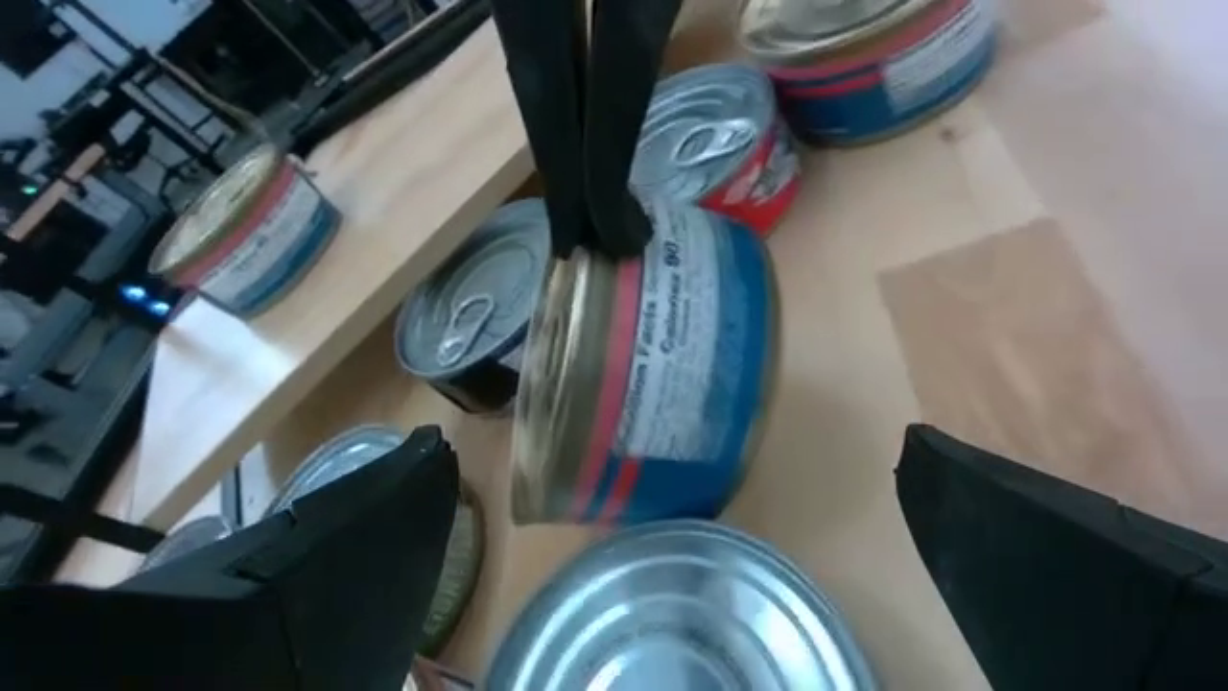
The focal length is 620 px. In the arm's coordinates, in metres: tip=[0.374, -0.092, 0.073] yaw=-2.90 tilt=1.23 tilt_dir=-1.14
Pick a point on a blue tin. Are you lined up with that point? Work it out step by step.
Blue tin: at (643, 386)
Going straight down, the gripper lands at: (735, 535)
Error right in the picture ~ -0.003 m
Error up in the picture ~ 0.014 m
Picture right, in the arm's axes = (cos(yaw), sin(yaw)) = (cos(-2.90), sin(-2.90)) = (-0.971, -0.239)
Picture up, in the arm's axes = (-sin(yaw), cos(yaw)) = (0.239, -0.971)
Move = error right * picture right + error up * picture up = -0.003 * (-0.971, -0.239) + 0.014 * (0.239, -0.971) = (0.006, -0.013) m
Target = tip + move = (0.374, -0.092) + (0.006, -0.013) = (0.380, -0.105) m
Length of the move = sqrt(0.006**2 + (-0.013)**2) = 0.014 m
Lined up (within 0.02 m)? 0.014 < 0.02, so yes
